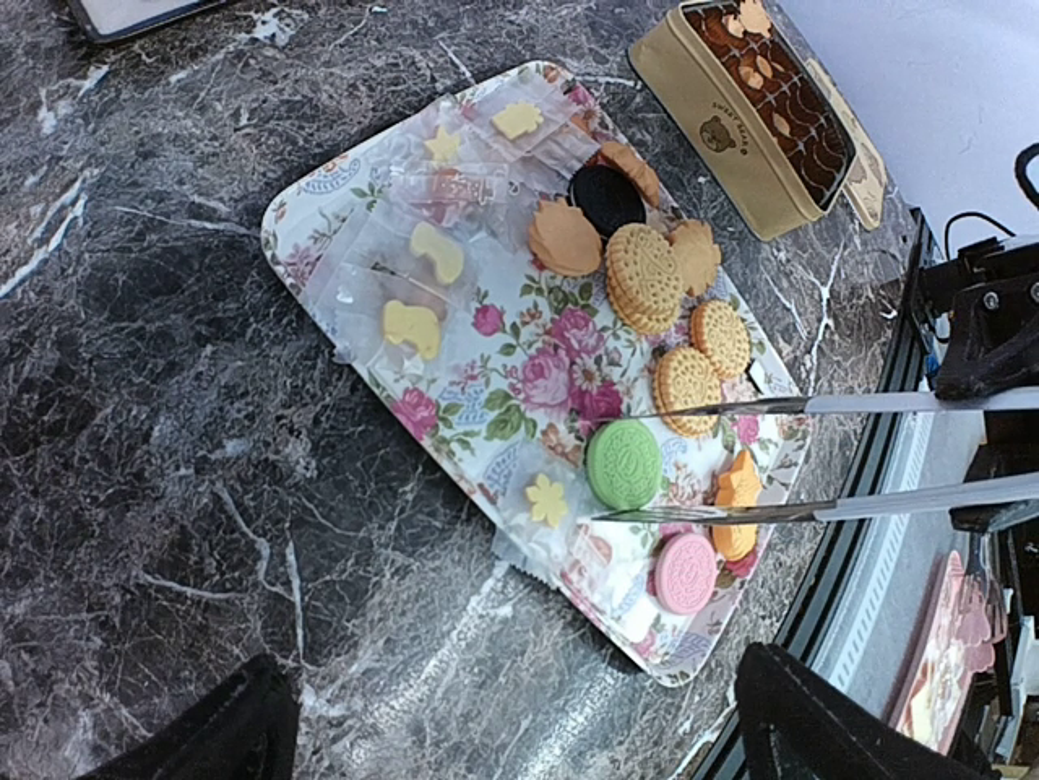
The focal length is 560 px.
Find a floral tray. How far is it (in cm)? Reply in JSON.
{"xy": [520, 374], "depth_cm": 24.6}
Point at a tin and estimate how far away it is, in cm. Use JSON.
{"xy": [715, 137], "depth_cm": 34.3}
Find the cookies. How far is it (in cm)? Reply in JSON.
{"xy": [645, 268], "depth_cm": 26.6}
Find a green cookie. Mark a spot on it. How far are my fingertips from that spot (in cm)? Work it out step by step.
Where the fingertips would meet: pixel (518, 687), depth ≈ 9.2 cm
Green cookie: pixel (625, 463), depth ≈ 25.9 cm
Ahead = object depth - fingertip depth = 25.9 - 9.2 = 16.7 cm
Right of the fingertips ≈ 5.5 cm
Down from the fingertips ≈ -2.0 cm
Distance = √(ahead² + right² + down²) = √(16.7² + 5.5² + (-2.0)²) = 17.7 cm
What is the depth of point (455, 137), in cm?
24.4
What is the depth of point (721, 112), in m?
0.33
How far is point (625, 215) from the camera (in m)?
0.28
